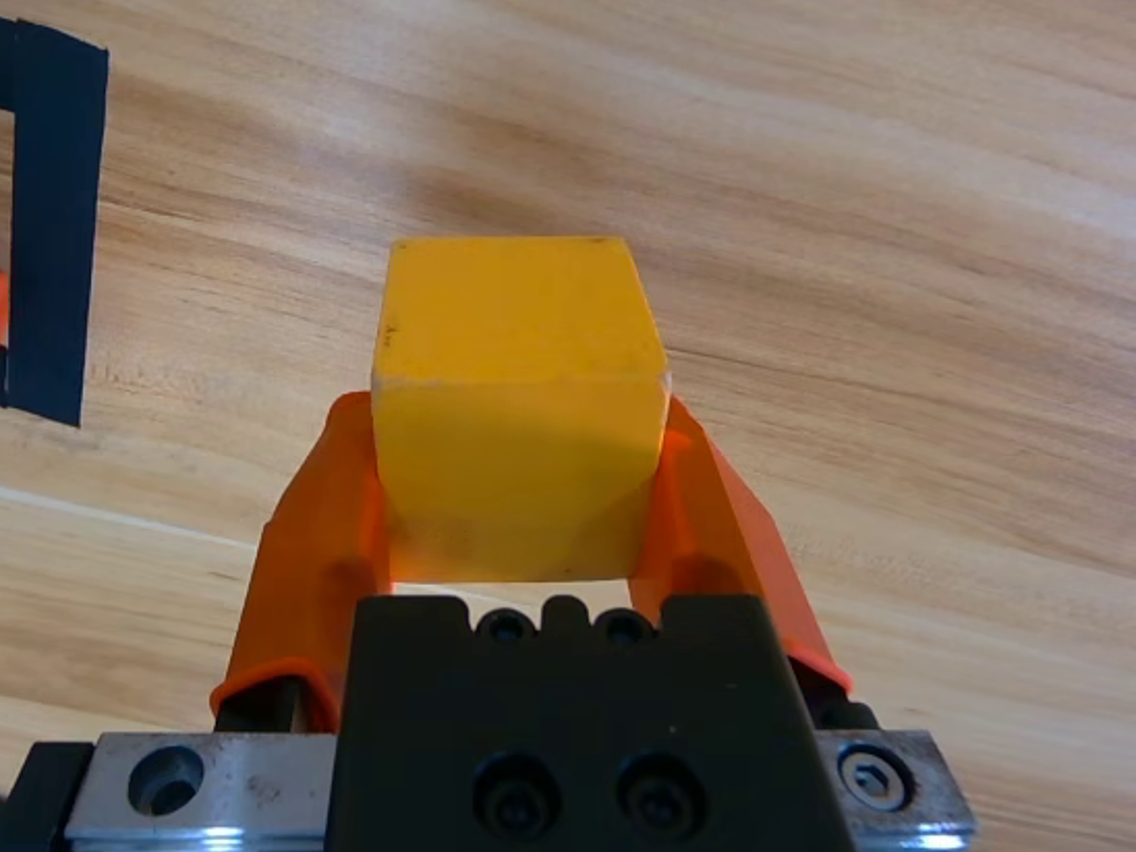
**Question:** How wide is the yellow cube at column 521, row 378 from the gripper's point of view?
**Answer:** It's about 40 mm across.

